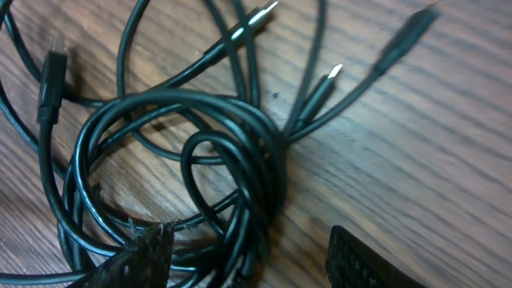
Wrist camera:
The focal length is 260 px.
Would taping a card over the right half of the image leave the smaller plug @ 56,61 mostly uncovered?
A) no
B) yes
B) yes
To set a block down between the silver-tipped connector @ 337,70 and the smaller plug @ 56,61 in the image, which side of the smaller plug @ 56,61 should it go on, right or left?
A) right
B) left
A) right
